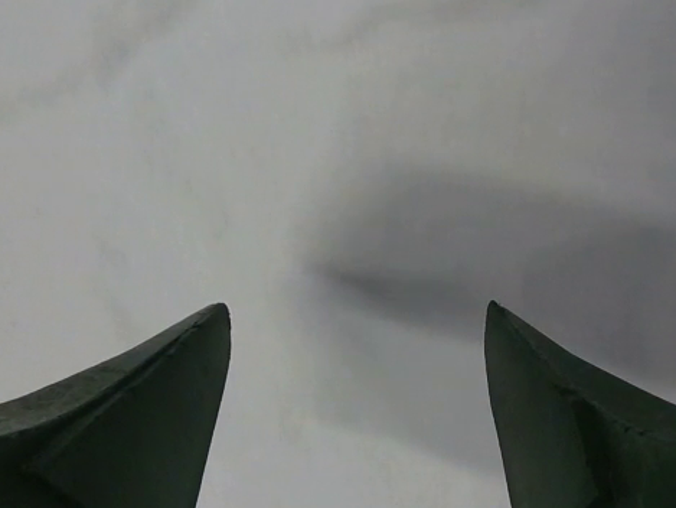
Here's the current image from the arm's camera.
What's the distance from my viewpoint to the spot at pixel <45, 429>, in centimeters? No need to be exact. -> Roughly 7 cm.
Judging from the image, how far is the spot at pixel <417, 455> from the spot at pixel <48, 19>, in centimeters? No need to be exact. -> Roughly 18 cm.
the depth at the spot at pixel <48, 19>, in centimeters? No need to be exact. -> Roughly 17 cm.
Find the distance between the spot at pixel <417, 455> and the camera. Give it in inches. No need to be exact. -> Roughly 8 in.
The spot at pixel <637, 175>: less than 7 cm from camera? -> No.
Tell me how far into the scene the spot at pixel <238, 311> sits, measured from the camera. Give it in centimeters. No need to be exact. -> Roughly 19 cm.
